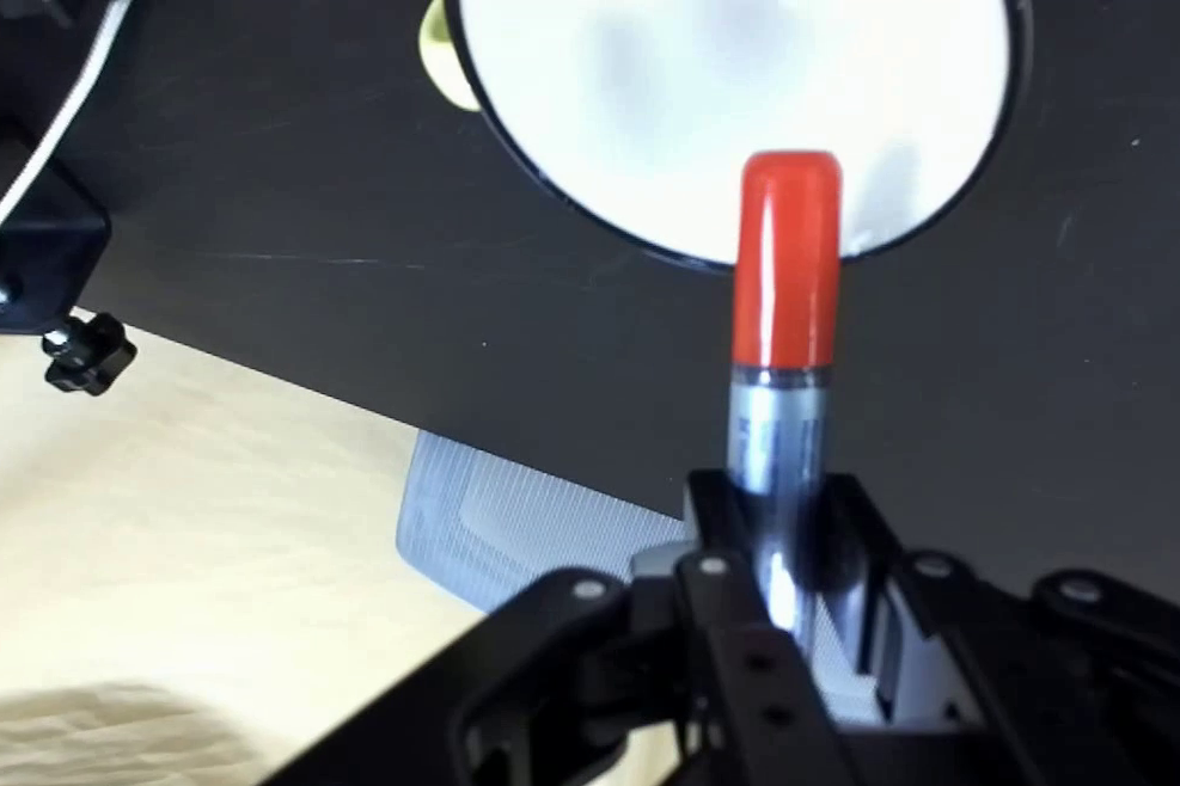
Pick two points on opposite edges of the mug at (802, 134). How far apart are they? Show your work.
Physical size ≈ 9.3 cm
Edge pixels: (505, 134), (997, 134)
Size in the image = 997 - 505 = 492 px
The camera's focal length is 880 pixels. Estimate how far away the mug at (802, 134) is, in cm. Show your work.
Distance = focal length * physical size / size in the image = 880 * 9.3 / 492 = 16.6 cm
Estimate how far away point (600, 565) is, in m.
0.600
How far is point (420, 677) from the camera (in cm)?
10.2
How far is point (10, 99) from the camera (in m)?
0.389
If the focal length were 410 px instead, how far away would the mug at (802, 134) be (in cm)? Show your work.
Distance = focal length * physical size / size in the image = 410 * 9.3 / 492 = 7.8 cm
